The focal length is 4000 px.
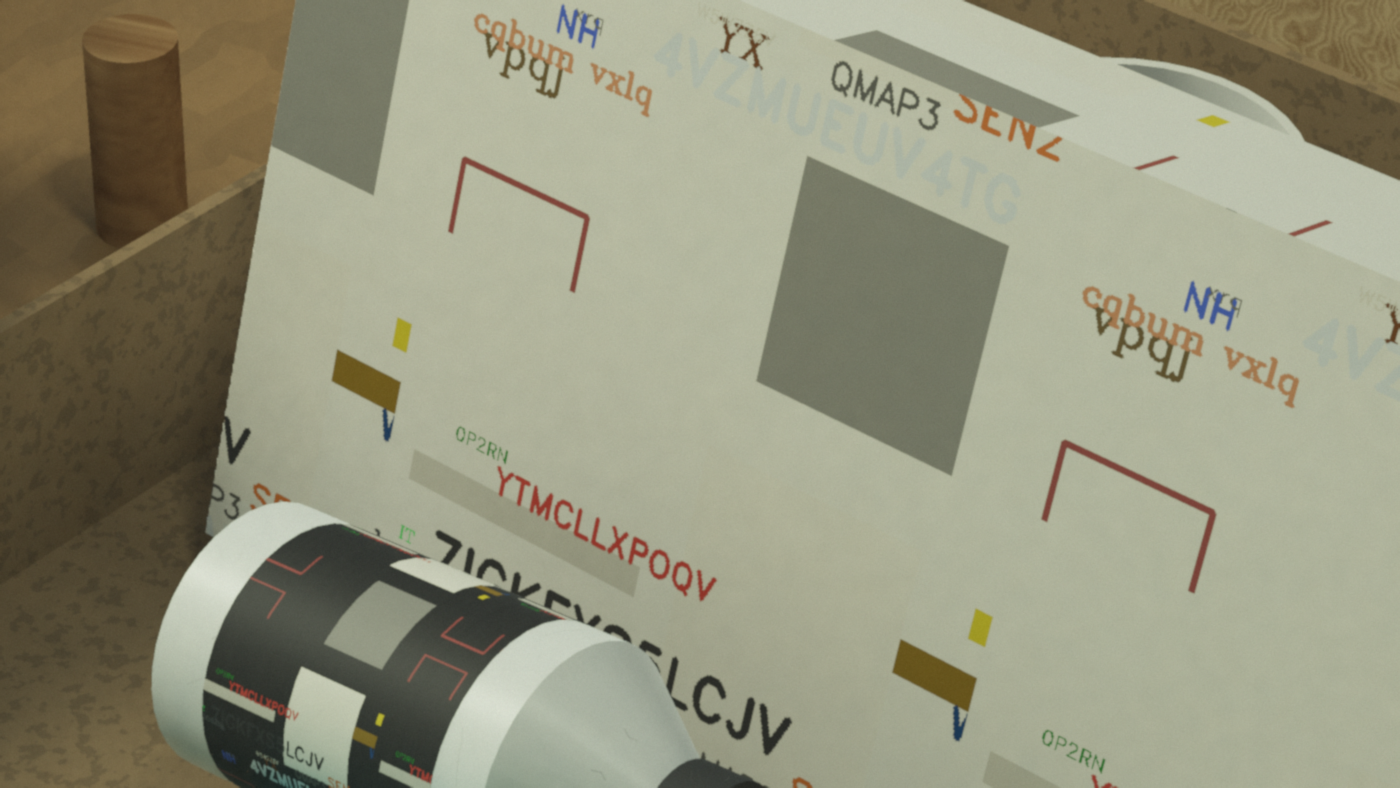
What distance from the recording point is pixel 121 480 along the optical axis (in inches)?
39.77

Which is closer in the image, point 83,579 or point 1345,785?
point 1345,785

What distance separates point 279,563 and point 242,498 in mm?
132

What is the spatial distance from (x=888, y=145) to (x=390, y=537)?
178mm

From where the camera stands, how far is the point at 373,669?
2.683 feet

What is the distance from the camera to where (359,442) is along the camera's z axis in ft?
3.100

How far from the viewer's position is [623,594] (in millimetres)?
906

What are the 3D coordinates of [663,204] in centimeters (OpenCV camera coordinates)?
(-0.8, -4.1, 87.6)

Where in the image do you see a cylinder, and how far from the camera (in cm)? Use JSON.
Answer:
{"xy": [134, 125], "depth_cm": 108.9}

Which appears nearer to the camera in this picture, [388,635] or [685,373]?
[388,635]

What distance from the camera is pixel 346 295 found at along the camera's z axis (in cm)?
93.8

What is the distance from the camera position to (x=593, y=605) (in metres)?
0.912

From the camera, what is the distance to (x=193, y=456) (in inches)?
40.57

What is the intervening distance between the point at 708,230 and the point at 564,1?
0.061 m

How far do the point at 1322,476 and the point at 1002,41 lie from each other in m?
0.131

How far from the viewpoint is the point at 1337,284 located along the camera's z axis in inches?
30.72

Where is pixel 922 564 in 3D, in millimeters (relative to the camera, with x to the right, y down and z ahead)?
(47, 36, 854)

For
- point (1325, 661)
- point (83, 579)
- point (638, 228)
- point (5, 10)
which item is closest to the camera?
point (1325, 661)
